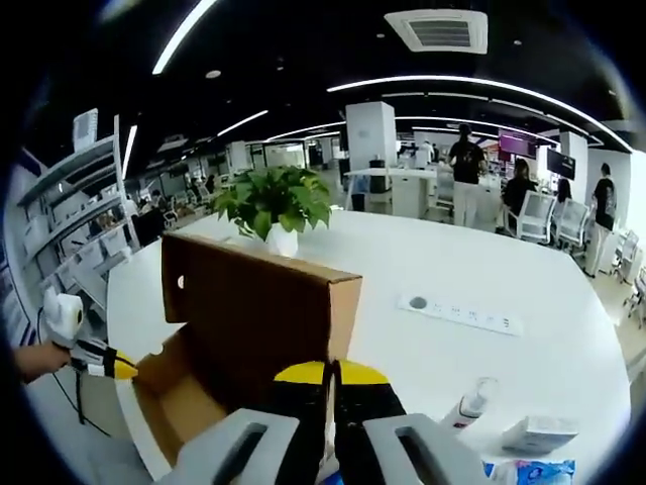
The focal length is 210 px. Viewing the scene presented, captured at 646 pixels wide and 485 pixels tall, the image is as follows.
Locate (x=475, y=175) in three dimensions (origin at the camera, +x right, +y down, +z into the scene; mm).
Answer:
(1753, -1032, 2012)

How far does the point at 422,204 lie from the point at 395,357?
3.034 meters

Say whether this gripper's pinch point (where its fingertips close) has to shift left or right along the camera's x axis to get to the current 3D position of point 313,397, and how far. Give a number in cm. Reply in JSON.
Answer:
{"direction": "left", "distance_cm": 1.8}

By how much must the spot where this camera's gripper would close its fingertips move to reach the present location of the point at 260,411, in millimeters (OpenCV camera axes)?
(-35, -4, -71)

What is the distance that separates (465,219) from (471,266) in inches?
89.15

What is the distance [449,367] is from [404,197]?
2.950 meters

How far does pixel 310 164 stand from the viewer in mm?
5565

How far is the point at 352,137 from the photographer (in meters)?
4.767

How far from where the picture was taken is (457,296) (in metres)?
0.429

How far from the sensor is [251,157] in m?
5.474

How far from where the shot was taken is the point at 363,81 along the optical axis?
291.7 cm

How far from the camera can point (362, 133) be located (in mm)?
4609

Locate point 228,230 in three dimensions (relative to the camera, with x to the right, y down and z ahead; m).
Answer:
(-0.554, -0.158, 1.050)

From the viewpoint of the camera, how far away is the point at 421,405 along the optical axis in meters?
0.232

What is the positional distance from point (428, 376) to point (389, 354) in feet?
0.262

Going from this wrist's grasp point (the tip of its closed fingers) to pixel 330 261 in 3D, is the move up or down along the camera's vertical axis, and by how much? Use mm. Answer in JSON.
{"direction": "up", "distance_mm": 52}

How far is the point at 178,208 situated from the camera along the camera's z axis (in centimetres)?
421.2

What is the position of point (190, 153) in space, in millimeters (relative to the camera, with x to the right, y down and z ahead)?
(-4041, -3070, 4561)

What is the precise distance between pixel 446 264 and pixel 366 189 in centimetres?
378.5

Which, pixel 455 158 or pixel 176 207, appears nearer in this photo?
pixel 455 158

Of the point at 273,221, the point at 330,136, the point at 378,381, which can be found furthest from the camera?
the point at 330,136

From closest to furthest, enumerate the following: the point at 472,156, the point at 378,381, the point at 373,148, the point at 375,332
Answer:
1. the point at 378,381
2. the point at 375,332
3. the point at 472,156
4. the point at 373,148

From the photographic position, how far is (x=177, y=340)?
273mm

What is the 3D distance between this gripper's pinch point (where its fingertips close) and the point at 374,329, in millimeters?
275

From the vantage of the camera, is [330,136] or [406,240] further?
[330,136]

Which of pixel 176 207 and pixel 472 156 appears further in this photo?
pixel 176 207

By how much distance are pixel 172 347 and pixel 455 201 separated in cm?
287.8
